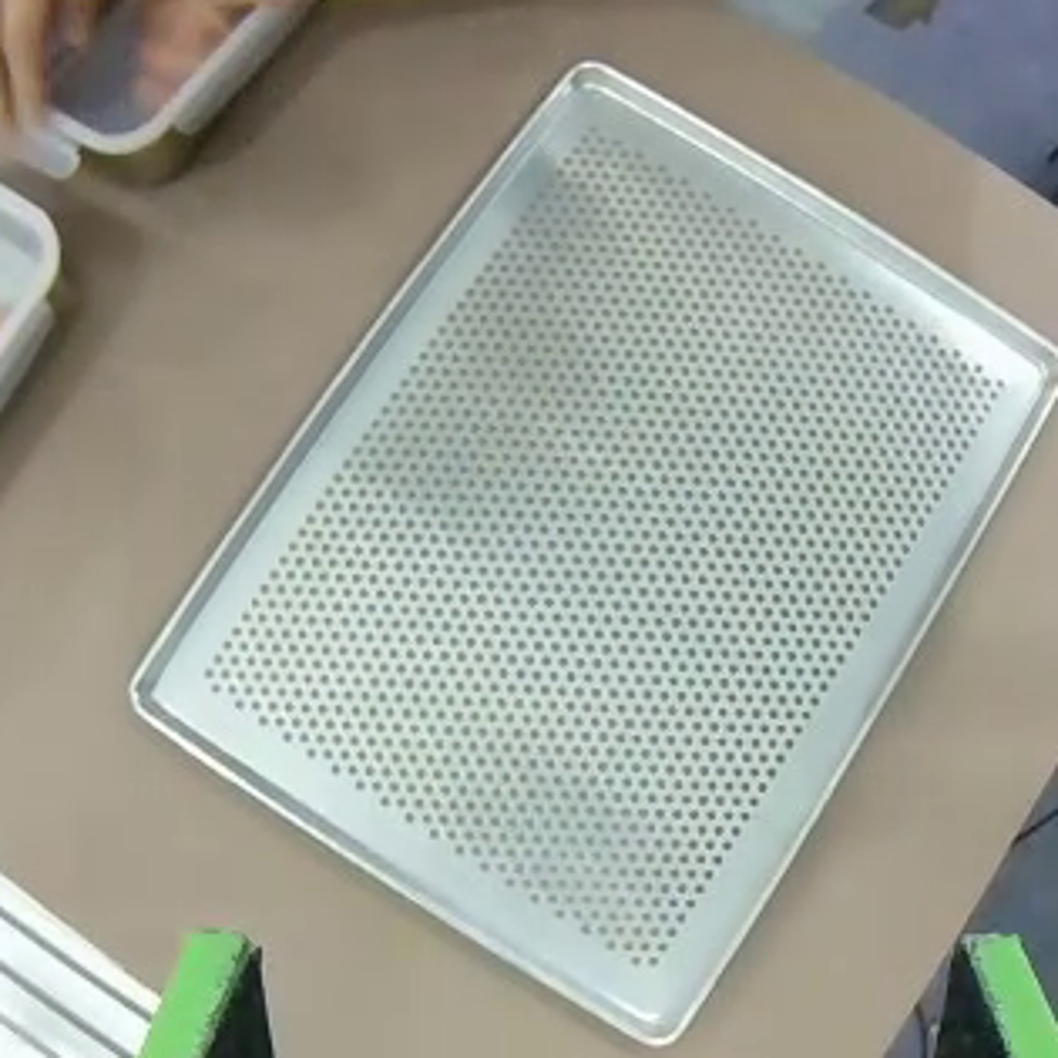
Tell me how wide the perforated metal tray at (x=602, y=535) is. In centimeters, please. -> ~31.1 cm
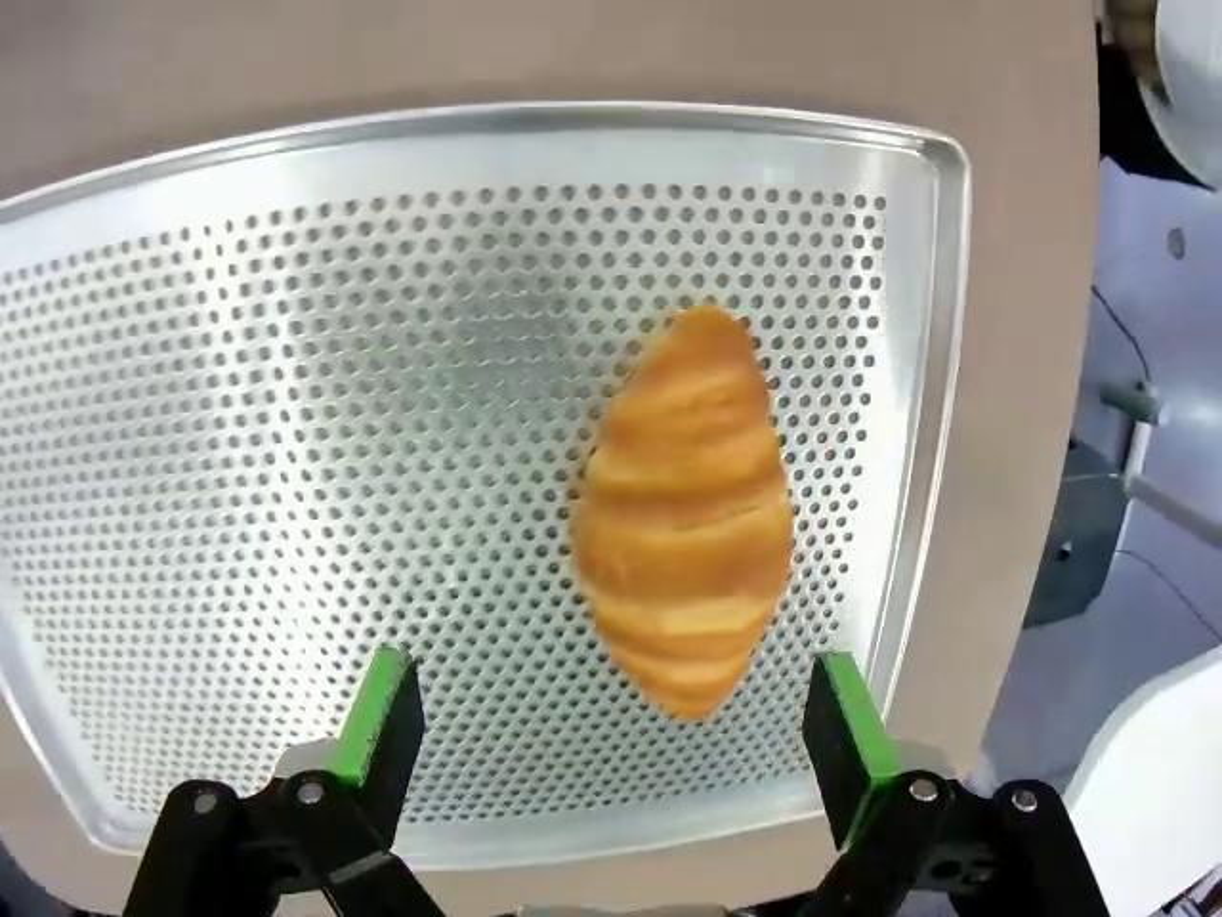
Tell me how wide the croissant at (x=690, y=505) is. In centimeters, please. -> ~6.8 cm
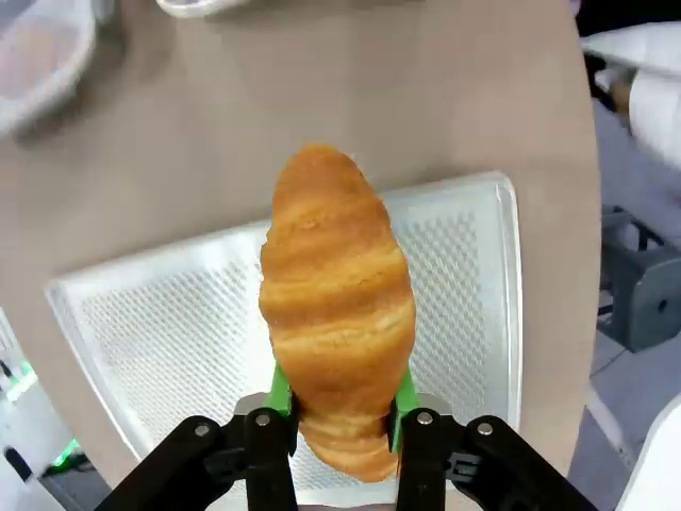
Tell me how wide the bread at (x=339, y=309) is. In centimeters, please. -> ~4.8 cm
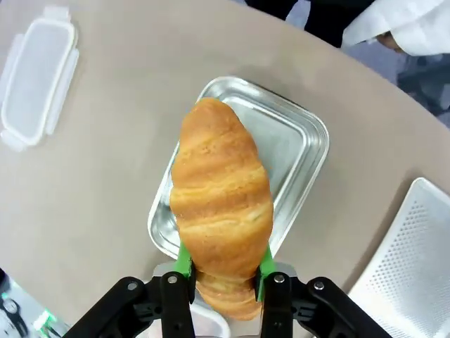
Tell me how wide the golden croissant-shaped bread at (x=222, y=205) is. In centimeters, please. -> ~4.9 cm
